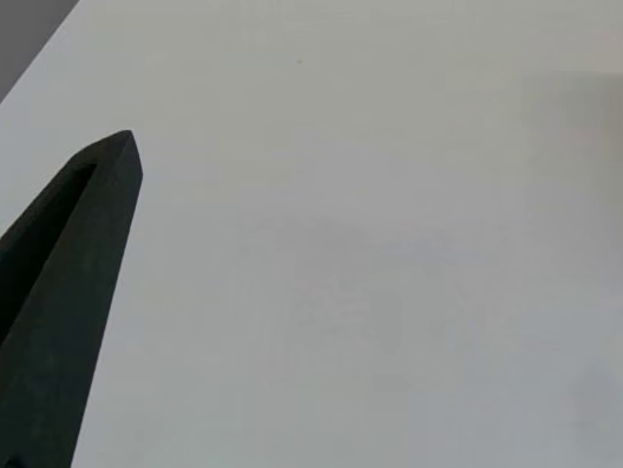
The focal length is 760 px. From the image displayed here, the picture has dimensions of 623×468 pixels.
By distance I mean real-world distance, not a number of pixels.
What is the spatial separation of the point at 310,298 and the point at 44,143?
0.193m

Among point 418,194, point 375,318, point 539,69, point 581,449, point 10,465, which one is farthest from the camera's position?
point 539,69

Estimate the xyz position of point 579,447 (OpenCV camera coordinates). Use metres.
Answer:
(0.112, 0.089, 0.314)

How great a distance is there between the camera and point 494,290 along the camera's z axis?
0.379 meters

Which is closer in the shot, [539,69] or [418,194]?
[418,194]

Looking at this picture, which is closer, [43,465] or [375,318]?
[43,465]

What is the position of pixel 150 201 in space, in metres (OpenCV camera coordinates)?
(-0.085, -0.018, 0.418)

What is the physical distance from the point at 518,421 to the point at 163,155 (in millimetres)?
248

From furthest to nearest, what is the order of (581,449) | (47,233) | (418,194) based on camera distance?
(418,194), (581,449), (47,233)

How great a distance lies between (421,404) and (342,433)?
3.7 centimetres

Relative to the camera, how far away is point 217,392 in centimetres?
33.3

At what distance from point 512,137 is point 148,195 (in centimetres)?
22.6

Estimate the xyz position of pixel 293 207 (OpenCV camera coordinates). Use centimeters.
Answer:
(-0.9, -1.5, 42.0)

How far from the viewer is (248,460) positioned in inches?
12.22

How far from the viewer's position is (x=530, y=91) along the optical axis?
1.678 feet

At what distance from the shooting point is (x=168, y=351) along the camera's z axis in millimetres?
348

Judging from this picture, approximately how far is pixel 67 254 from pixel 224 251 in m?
0.300

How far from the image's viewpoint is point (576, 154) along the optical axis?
1.518 feet

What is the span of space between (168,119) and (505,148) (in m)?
0.209

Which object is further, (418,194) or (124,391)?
(418,194)

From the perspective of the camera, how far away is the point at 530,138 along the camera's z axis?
47.2 cm

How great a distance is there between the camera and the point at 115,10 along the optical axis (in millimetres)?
574

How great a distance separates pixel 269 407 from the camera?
0.328 meters
